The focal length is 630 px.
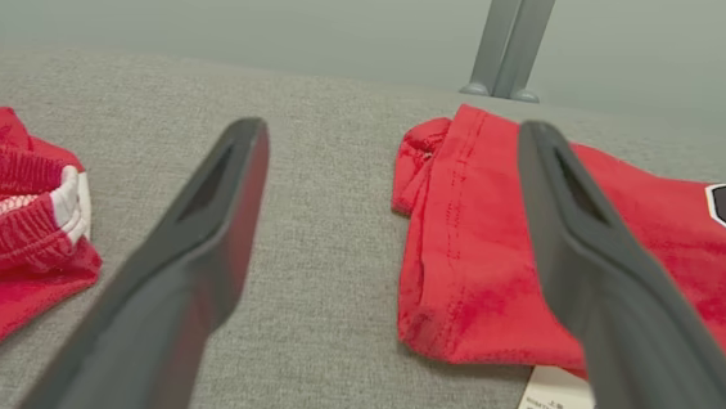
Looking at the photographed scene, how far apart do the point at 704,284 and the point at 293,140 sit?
8.65 inches

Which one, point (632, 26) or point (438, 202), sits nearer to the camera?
point (438, 202)

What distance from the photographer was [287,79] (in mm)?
430

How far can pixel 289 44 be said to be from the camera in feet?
2.419

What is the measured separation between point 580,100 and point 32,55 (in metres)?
0.632

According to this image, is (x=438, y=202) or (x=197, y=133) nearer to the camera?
(x=438, y=202)

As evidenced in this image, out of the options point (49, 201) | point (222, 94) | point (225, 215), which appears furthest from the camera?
point (222, 94)

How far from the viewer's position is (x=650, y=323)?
71mm

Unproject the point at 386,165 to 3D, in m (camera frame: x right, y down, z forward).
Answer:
(0.013, -0.023, 0.354)

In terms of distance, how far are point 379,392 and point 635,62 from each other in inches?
26.34

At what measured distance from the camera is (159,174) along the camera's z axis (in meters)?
0.317

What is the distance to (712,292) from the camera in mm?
287

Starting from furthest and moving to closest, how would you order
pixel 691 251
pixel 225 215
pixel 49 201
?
pixel 691 251 > pixel 49 201 > pixel 225 215

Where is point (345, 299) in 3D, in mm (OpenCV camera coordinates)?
(-7, 39, 272)

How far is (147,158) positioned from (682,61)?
0.693 meters

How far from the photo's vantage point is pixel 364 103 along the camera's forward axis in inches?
16.47

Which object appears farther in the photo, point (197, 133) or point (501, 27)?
point (501, 27)

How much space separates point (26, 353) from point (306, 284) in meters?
0.106

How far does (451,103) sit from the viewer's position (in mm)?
453

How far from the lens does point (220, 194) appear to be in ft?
0.289

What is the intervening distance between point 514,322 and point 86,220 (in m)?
0.178

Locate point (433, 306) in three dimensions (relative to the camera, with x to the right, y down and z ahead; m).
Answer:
(0.027, 0.037, 0.244)

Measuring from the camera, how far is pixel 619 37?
2.439 feet
